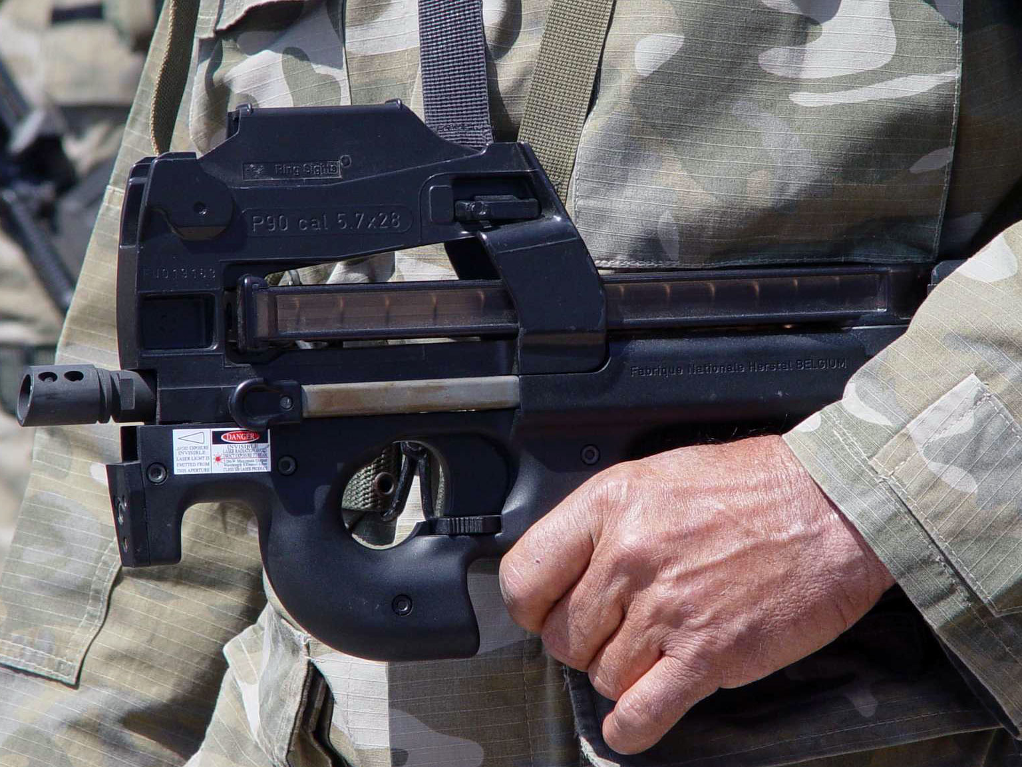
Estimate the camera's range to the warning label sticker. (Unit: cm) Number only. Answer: 70.0
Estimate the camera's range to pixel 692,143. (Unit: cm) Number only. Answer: 74.0
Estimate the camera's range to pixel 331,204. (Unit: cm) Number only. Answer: 70.4
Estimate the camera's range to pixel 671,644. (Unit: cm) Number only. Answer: 67.9
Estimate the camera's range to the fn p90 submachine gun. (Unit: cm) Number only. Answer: 70.6
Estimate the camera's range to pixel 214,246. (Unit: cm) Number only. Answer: 69.5
